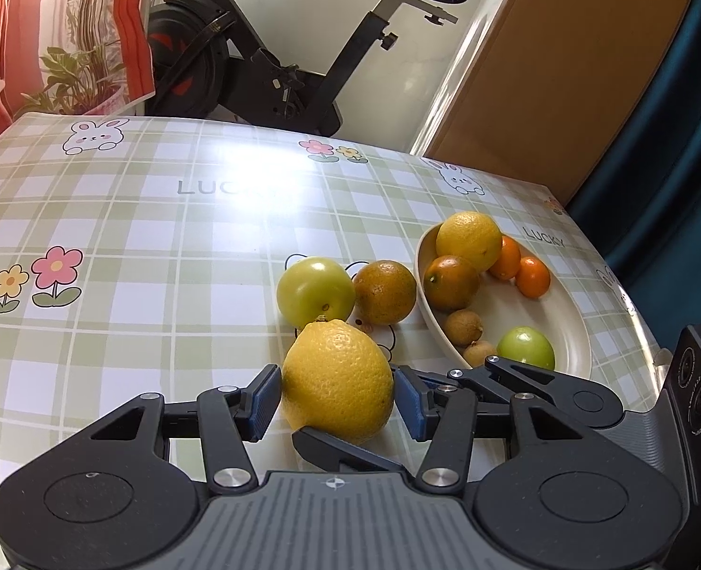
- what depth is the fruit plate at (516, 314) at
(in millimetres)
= 296
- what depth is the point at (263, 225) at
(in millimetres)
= 267
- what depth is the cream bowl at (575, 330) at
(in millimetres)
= 290
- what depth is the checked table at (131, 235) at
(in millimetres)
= 216
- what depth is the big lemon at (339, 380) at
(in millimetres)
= 134
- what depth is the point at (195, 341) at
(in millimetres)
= 187
